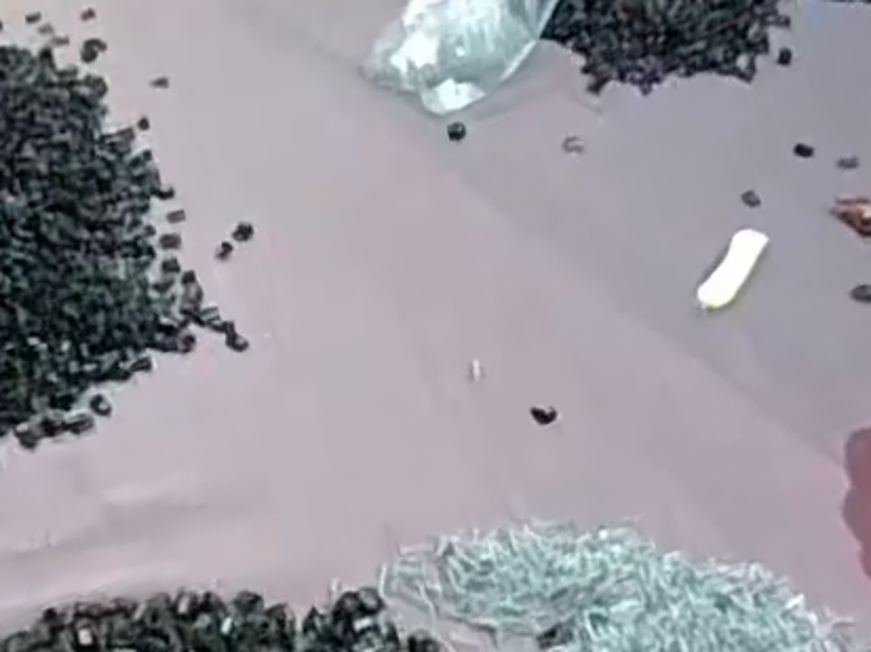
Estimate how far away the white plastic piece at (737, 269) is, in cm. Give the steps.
Opposite edges: (758, 230), (704, 310)
True size: about 6.8 cm
Size in the image = sqrt((758 - 704)^2 + (310 - 230)^2) = 97 px
Focal length: about 1230 px
Distance from the camera = focal length * true size / size in the image = 1230 * 6.8 / 97 = 86.2 cm
